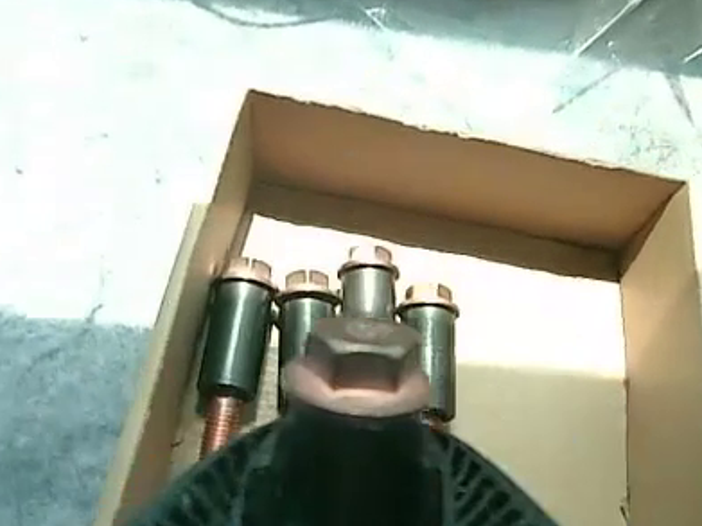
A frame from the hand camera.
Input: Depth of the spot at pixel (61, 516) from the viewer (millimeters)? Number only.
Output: 230
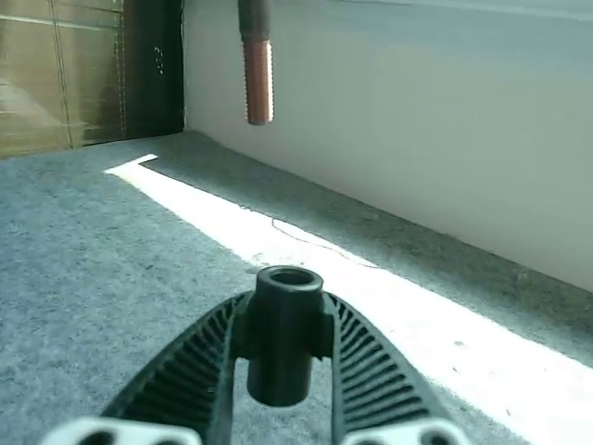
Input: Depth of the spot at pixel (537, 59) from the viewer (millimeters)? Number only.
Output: 400
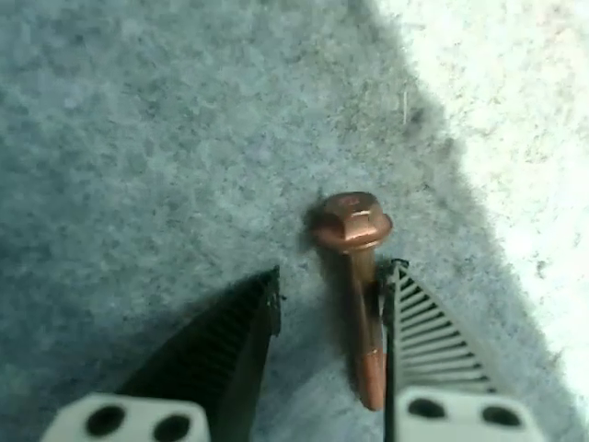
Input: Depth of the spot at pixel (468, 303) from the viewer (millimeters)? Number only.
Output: 139
